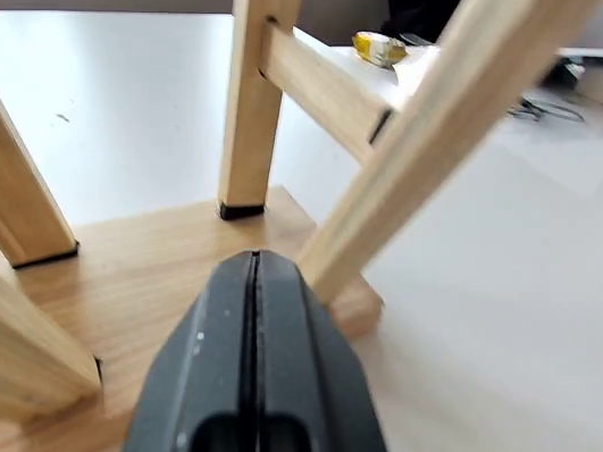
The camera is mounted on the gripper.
Report the depth value at the point at <555, 148>. I need it in inches. Roughly is fine. Digits only.
21
From the camera, how far is the point at <593, 203>, in inches? Roughly is fine. Digits only.
16
What is the direct line distance between the point at <585, 137> and the point at <593, 203>, in inches? Roughly is fine. Digits only.
8
How far into the scene is the point at <337, 348>, counting from the camera, in inches? Roughly is fine. Digits only.
3
What is the distance between the camera and the point at <228, 153>, in inches? Roughly is fine. Digits only.
9
